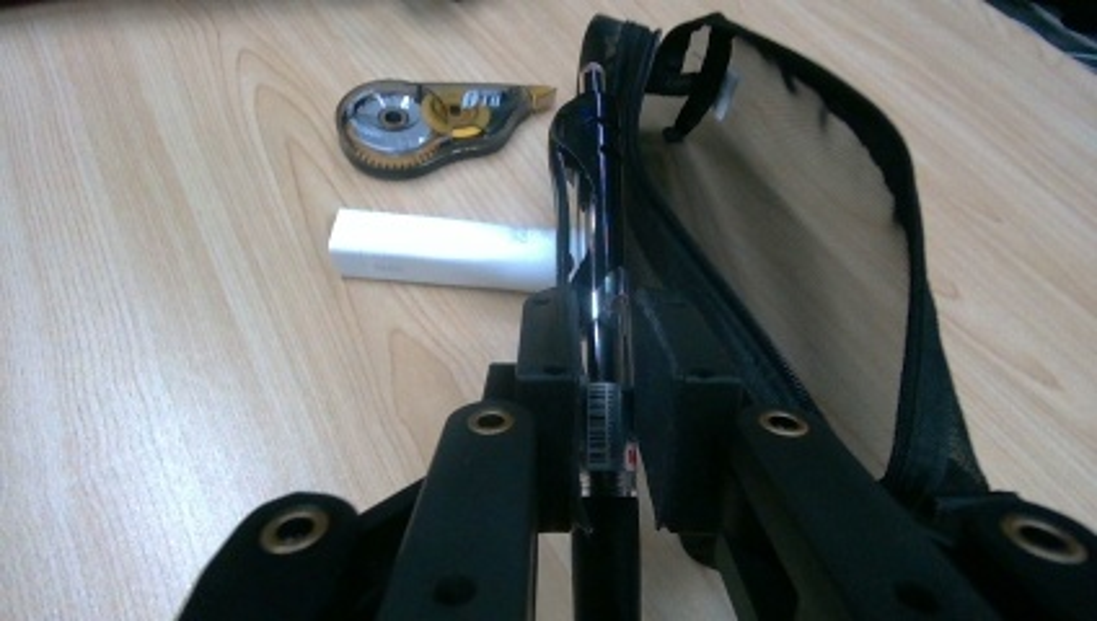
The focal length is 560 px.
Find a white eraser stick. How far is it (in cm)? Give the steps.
Pixel: (446, 254)
Opposite edges: (439, 287), (446, 217)
Size in the image = √((446 - 439)² + (287 - 217)²) = 70 px
Physical size ≈ 2.6 cm
Depth = focal length · physical size / size in the image = 560 · 2.6 / 70 = 20.8 cm
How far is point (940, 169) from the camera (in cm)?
29.5
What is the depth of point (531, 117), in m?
0.274
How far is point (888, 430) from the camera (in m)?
0.209
